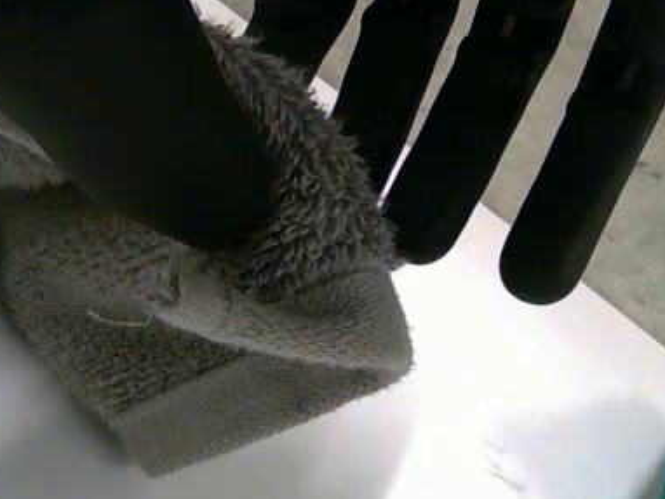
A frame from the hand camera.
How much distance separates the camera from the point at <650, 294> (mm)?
607mm
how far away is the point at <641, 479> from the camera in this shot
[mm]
341mm
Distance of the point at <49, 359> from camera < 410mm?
Yep
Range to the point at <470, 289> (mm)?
421mm
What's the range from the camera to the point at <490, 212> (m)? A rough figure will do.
0.63m
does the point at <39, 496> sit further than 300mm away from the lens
Nope
